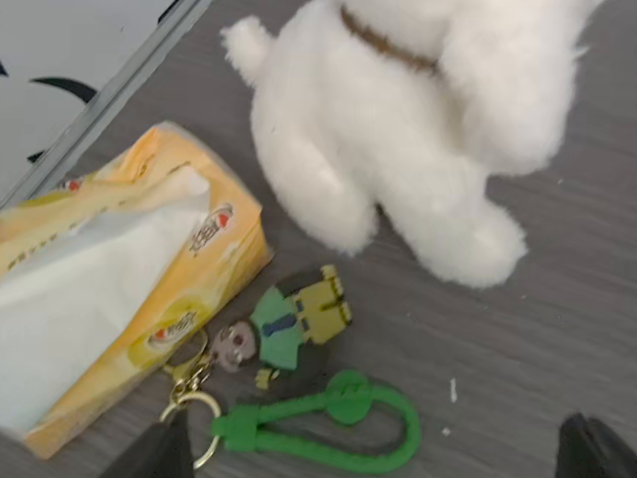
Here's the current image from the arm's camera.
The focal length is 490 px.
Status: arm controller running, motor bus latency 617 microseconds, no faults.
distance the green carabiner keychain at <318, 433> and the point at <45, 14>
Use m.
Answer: about 0.31 m
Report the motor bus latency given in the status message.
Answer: 617 microseconds
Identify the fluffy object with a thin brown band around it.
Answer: It is a white plush toy animal that looks like a dog.
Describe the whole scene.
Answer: A white plush toy, a yellow and white soft packet and a keychain with a green strap and a small cartoon figure lie on a grey-brown wood-grain surface. Dark gripper tips show at the lower edges, and a white surface with black markings is visible in the upper left corner.
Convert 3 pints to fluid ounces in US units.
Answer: 48 US fluid ounces
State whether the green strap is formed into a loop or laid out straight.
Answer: The green strap is formed into a loop.
